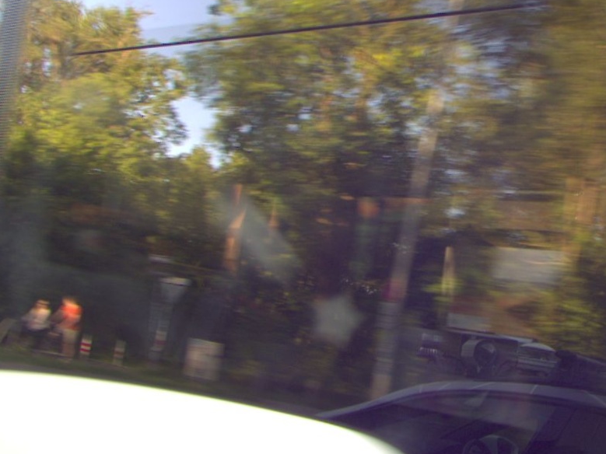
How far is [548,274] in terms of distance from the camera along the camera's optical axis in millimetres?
2012

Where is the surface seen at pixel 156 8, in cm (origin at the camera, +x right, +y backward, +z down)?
(-35, -205, -51)

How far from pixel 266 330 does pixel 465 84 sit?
42.5 inches

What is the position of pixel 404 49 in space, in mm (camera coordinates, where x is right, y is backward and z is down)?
(208, -1585, -341)

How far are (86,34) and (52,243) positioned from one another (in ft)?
2.13

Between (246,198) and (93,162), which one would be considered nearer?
(93,162)

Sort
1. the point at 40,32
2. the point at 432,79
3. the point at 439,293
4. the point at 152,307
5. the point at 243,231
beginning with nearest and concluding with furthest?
the point at 432,79 → the point at 439,293 → the point at 152,307 → the point at 243,231 → the point at 40,32

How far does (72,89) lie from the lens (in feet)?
7.55

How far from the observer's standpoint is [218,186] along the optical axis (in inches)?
79.1

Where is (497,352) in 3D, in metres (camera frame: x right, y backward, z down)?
(0.50, -1.93, 0.31)

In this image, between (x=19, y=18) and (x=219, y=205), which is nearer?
(x=219, y=205)

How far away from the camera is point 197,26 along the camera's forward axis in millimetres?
1982

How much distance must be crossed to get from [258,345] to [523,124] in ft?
3.80

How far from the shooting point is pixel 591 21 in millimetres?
1315

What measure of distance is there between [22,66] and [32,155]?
3.64 feet

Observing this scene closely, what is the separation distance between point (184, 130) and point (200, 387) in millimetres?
685

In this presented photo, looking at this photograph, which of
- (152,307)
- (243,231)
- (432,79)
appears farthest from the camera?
(243,231)

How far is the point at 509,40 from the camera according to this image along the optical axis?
4.50 feet

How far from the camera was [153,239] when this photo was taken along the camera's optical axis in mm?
1922

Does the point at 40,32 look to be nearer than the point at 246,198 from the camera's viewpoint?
No

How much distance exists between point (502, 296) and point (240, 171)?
764 mm

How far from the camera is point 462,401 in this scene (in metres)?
1.92

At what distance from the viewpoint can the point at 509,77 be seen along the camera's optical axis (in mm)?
1380
